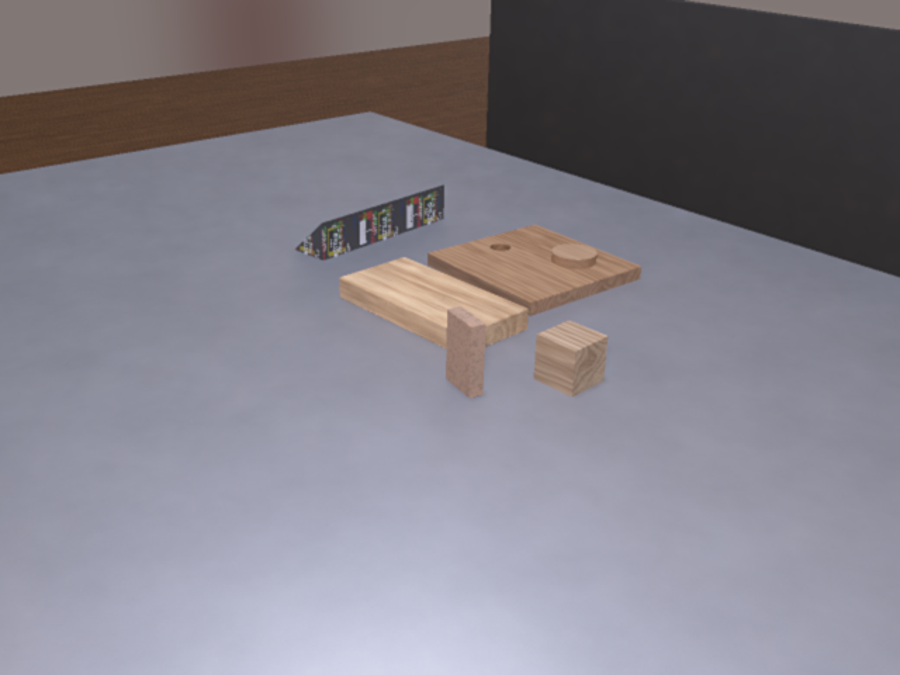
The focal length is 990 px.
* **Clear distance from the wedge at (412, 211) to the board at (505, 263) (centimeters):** 7.0
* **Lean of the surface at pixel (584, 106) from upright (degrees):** 0
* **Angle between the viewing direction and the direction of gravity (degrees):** 64
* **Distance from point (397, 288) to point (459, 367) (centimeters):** 13.2
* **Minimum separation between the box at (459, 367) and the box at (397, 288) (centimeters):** 2.7
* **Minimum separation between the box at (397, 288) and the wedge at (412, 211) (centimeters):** 7.1
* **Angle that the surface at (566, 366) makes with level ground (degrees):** 90
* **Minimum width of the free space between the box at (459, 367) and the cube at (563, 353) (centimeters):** 4.1
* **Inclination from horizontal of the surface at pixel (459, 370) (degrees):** 90
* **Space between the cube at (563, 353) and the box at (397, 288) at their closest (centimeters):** 5.4
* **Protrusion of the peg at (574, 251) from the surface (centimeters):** 0.8
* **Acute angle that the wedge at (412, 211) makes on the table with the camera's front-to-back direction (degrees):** 41
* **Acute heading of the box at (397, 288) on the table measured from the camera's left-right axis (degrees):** 46
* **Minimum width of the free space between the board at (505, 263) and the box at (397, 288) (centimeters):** 2.0
